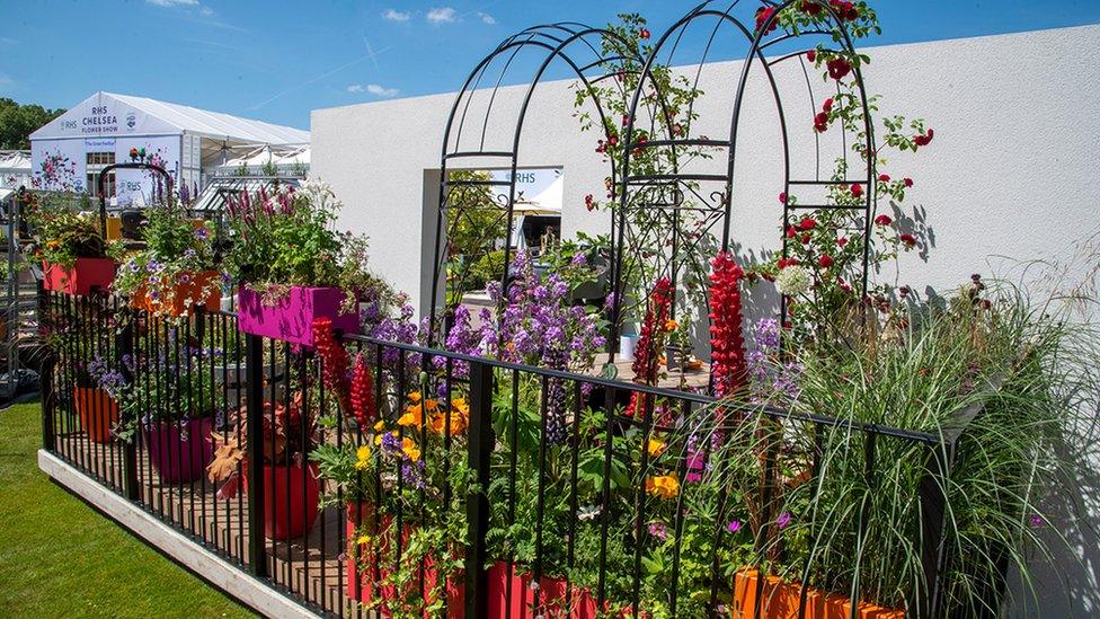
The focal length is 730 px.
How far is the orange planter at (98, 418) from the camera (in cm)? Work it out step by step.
Opposite edges: (95, 387), (96, 442)
Real span ≈ 35.0 cm
Span in pixels = √((96 - 95)² + (442 - 387)²) = 55 px
Depth = focal length · real span / span in pixels = 730 · 35.0 / 55 = 464.5 cm
